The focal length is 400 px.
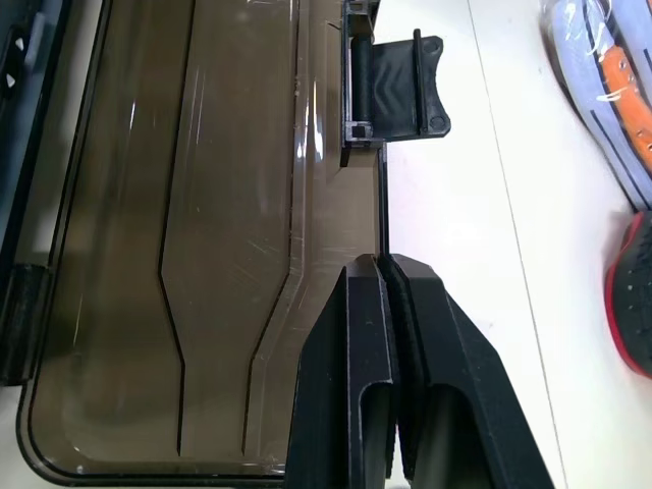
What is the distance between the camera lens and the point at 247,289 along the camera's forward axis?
4.63 inches

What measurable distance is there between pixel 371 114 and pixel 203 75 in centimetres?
6.6

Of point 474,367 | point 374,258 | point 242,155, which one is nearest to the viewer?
point 474,367

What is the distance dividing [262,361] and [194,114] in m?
0.085

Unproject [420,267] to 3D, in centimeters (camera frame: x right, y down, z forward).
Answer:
(2.0, 0.5, 8.3)

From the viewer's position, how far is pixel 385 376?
0.198ft

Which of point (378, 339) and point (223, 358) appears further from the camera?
point (223, 358)

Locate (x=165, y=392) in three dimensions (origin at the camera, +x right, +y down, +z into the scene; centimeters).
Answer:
(-4.3, 4.1, 11.1)

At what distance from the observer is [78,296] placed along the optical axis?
114mm

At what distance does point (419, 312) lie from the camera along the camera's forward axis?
0.069 metres

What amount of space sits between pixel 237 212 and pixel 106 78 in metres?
0.066

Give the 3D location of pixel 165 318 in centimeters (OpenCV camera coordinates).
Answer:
(-4.5, 2.2, 11.7)

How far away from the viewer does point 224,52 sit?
14.4 centimetres

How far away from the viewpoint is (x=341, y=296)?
7.5 centimetres

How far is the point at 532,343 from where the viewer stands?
26.6cm

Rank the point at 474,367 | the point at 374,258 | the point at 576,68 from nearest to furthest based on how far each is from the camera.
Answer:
the point at 474,367
the point at 374,258
the point at 576,68

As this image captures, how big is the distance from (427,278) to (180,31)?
0.422 ft

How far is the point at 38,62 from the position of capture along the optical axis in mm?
123

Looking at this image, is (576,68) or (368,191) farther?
(576,68)

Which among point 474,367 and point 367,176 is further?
point 367,176

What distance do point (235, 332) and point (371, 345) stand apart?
0.061 metres

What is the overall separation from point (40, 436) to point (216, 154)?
0.093 metres

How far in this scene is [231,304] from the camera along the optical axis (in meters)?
0.117
